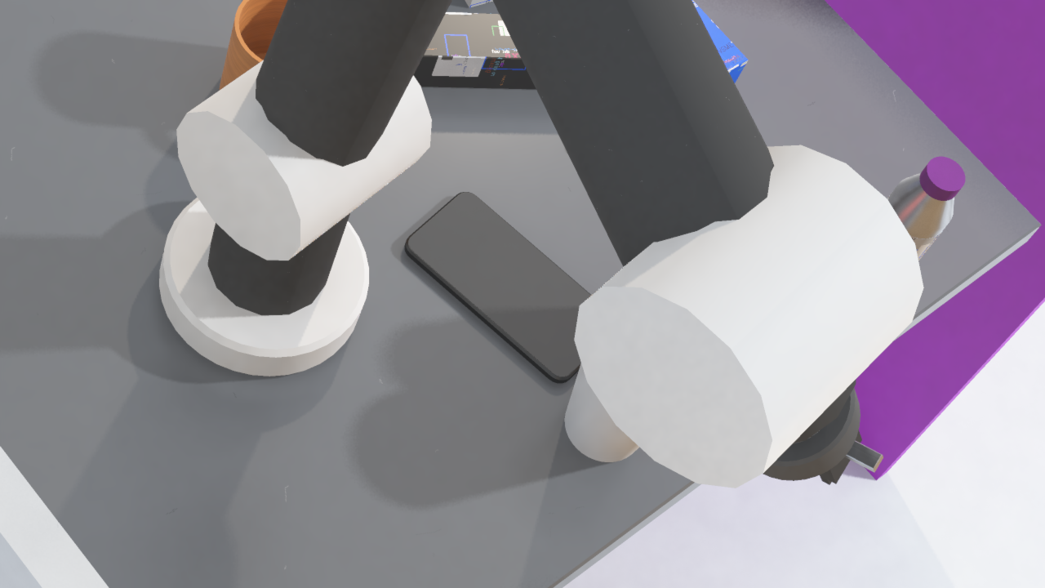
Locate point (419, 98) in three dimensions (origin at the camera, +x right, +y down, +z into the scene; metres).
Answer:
(-0.064, -0.121, 1.298)

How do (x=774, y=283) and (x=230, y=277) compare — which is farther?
(x=230, y=277)

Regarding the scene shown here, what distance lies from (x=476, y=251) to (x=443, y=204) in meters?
0.049

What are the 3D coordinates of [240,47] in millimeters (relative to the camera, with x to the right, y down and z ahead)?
(-198, -173, 1467)

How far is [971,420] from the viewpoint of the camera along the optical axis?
8.233 ft

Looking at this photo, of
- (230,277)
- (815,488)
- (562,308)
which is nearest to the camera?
(230,277)

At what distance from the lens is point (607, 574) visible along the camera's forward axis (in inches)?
89.82

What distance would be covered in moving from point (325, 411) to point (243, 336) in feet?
0.257

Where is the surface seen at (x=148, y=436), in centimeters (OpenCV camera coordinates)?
(-24.8, 9.4, 138.5)

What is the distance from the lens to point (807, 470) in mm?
1054

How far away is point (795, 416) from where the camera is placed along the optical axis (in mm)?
892

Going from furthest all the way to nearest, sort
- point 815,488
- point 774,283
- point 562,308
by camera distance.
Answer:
point 815,488
point 562,308
point 774,283

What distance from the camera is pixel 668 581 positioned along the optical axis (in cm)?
229.6

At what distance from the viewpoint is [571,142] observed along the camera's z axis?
95.2 cm

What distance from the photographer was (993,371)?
8.382 feet

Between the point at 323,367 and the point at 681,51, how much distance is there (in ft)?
1.885

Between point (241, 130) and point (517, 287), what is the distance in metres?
0.332

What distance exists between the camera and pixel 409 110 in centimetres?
129.4

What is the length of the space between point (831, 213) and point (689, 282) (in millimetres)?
79

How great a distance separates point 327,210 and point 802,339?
45.4 centimetres

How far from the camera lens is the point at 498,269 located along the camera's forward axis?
1513mm
